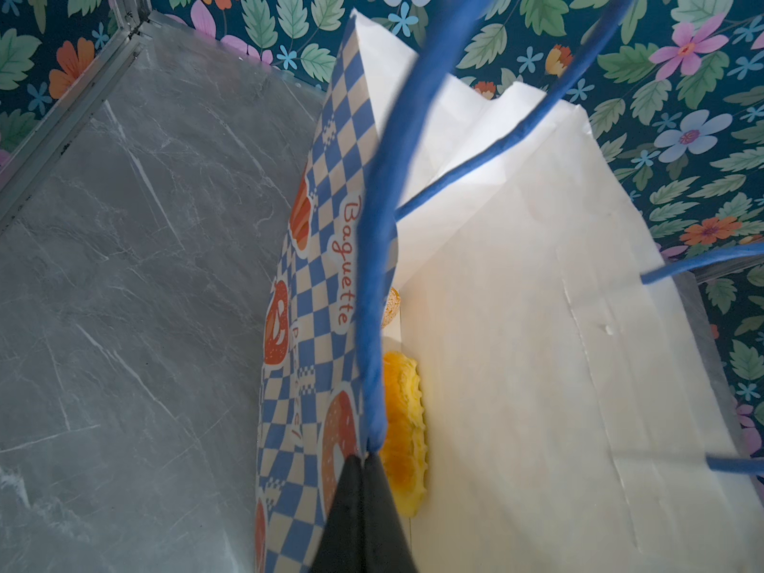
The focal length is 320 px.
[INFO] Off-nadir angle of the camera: 32°
